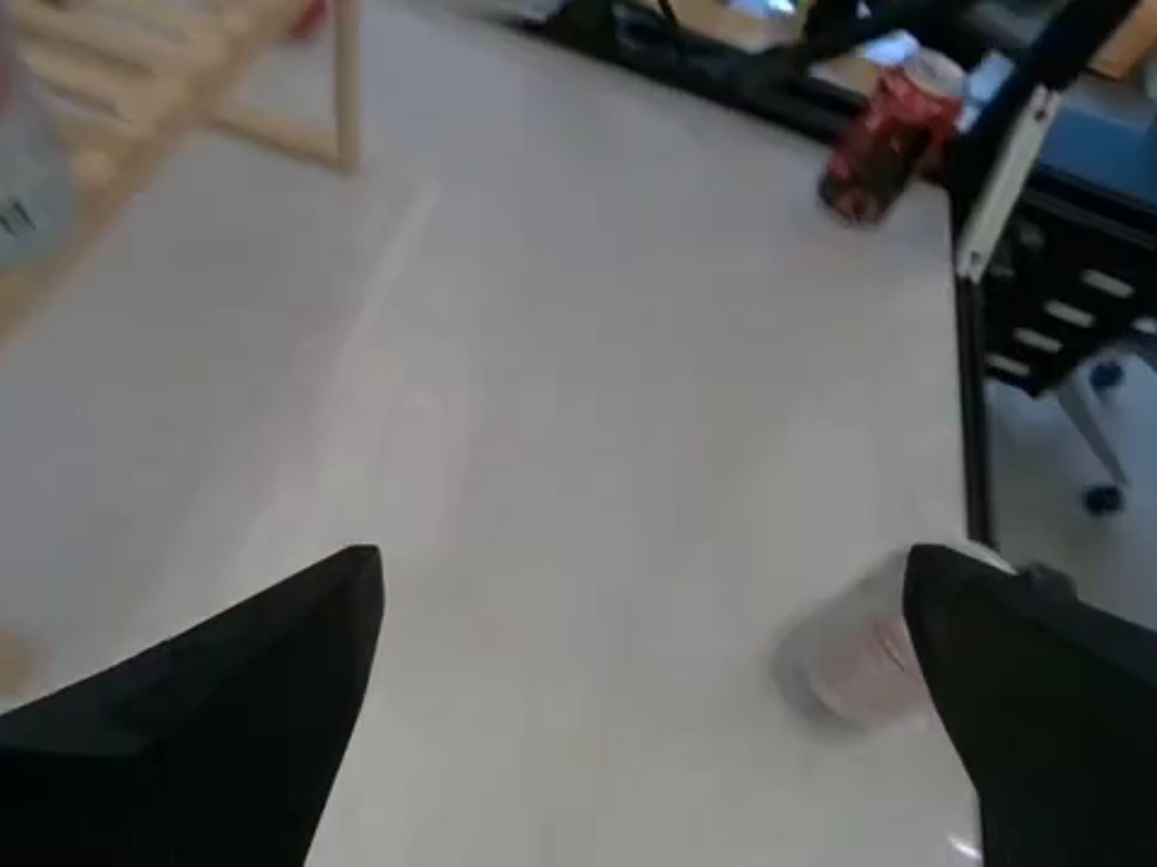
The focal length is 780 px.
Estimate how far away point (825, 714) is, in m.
0.418
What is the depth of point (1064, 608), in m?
0.084
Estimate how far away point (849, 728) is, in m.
0.417
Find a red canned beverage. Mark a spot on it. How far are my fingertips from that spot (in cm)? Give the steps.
Where the fingertips would meet: pixel (636, 578), depth: about 11.0 cm
Red canned beverage: pixel (897, 136), depth: about 56.7 cm
Forward = object depth - fingertip depth = 56.7 - 11.0 = 45.7 cm
Right of the fingertips: about 23.4 cm
Down from the fingertips: about -24.3 cm
Straight-line distance = sqrt(forward^2 + right^2 + down^2) = sqrt(45.7^2 + 23.4^2 + (-24.3)^2) = 56.8 cm
